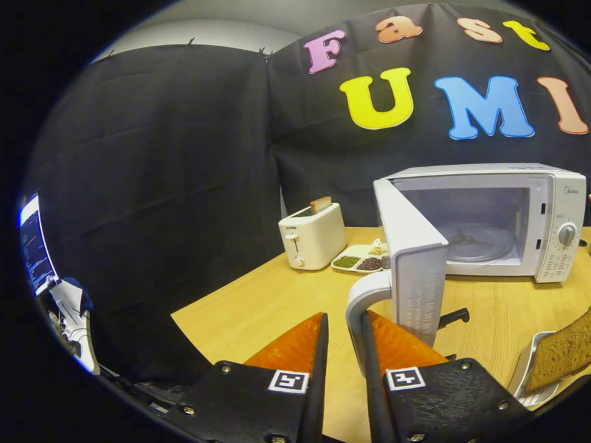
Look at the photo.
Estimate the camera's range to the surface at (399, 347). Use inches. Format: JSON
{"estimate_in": 3.2}
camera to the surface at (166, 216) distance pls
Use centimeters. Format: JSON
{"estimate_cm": 83.4}
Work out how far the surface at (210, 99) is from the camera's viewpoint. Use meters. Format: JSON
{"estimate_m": 0.893}
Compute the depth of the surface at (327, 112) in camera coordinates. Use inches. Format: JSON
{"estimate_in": 36.1}
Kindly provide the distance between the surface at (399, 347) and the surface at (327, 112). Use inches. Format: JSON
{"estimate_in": 42.1}
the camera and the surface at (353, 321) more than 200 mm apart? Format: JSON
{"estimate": false}
